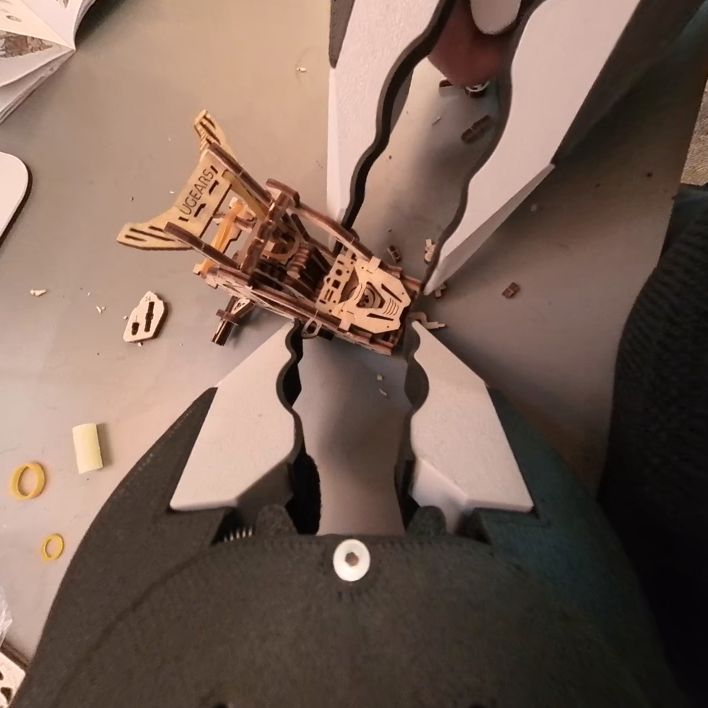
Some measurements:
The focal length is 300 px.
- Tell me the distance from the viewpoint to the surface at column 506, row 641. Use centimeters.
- 4.1 centimeters
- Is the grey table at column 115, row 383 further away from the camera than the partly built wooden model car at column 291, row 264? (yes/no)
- Yes
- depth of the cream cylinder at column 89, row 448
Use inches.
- 6.4 inches
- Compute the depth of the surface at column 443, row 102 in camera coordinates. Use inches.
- 6.9 inches
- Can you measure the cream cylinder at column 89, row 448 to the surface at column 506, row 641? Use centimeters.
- 20.6 centimeters
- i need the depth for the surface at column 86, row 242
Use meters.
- 0.199 meters
